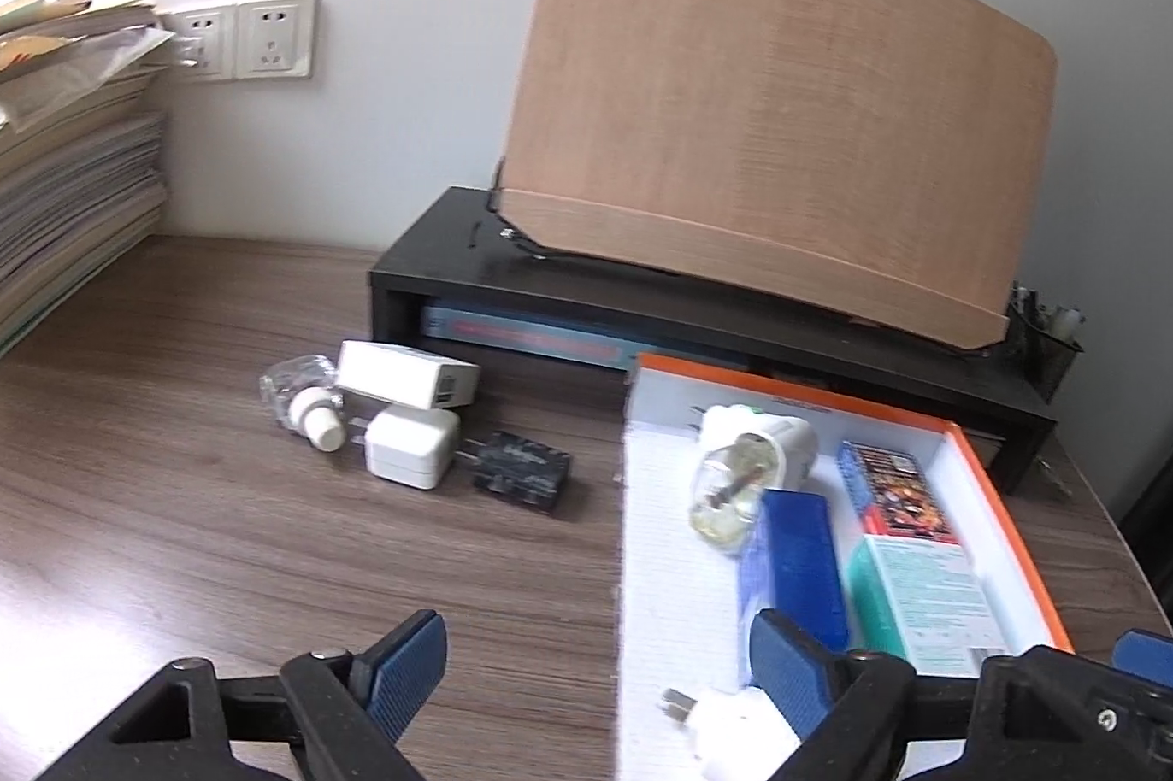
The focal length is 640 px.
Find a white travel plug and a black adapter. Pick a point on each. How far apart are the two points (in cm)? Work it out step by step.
White travel plug: pixel (753, 460), depth ≈ 32.6 cm
Black adapter: pixel (517, 473), depth ≈ 32.3 cm
Difference in the image plane ≈ 12.2 cm
Depth difference = 32.6 - 32.3 = 0.3 cm
Total distance = √(difference in the image plane² + depth difference²) = √(12.2² + 0.3²) = 12.2 cm
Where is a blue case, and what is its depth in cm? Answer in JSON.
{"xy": [800, 566], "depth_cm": 25.0}
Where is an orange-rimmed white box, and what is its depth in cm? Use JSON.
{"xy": [987, 519], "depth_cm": 33.9}
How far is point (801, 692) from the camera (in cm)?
11.0
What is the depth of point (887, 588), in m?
0.286
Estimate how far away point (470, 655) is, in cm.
26.0
